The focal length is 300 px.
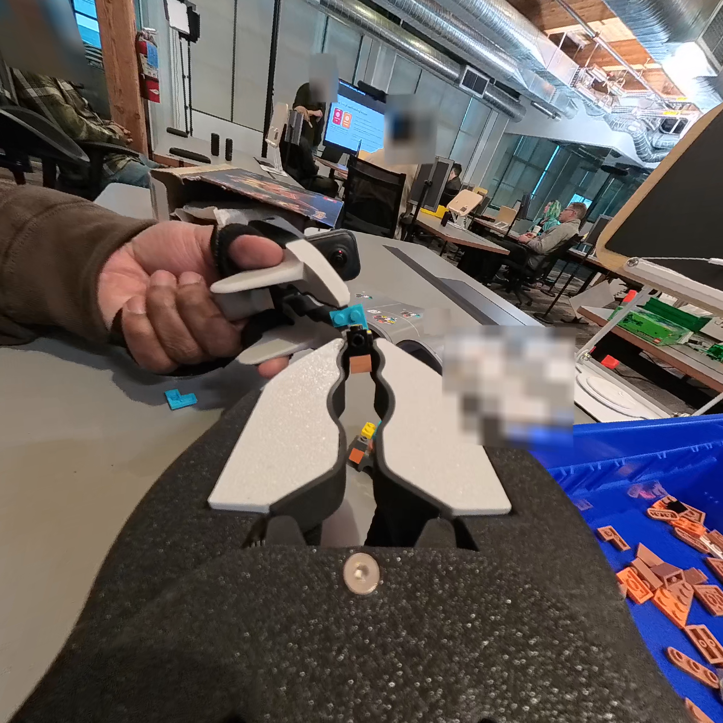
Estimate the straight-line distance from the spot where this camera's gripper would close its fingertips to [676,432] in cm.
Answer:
20.3

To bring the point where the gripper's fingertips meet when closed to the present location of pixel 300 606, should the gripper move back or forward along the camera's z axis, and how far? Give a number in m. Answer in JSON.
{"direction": "back", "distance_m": 0.099}

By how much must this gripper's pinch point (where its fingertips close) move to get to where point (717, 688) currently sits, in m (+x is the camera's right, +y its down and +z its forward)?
(0.189, 0.182, 0.017)

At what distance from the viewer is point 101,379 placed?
21.3 cm

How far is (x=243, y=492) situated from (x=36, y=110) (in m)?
2.097

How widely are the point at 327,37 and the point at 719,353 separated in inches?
261.96

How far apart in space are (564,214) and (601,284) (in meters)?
0.919

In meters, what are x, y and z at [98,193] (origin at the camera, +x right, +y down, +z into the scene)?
(-1.280, -0.817, 1.474)

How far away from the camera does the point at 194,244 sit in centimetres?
18.9

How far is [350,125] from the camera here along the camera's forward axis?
190.01 inches

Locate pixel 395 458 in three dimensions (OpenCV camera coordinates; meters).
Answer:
(0.008, 0.024, 0.075)

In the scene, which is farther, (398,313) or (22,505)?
(398,313)

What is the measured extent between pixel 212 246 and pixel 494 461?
0.176m

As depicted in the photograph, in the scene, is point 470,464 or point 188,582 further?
point 470,464

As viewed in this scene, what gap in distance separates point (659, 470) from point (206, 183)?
25.06 inches

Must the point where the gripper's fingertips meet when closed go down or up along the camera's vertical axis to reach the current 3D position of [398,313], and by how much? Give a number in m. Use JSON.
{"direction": "up", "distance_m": 0.056}

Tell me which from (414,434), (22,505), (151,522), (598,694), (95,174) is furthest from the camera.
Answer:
(95,174)

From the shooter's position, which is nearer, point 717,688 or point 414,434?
point 414,434

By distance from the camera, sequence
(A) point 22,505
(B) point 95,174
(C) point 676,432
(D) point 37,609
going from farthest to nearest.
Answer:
1. (B) point 95,174
2. (C) point 676,432
3. (A) point 22,505
4. (D) point 37,609

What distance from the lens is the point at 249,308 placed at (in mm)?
196

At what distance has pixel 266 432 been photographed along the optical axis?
8.0 cm

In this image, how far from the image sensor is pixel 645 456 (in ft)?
0.606

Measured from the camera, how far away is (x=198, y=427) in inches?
8.04

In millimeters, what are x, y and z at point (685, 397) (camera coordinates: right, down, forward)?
(1377, 151, 1289)

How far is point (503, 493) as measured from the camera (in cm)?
6.7

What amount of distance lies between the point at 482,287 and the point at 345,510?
674mm

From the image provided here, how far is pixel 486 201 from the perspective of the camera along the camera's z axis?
178.65 inches
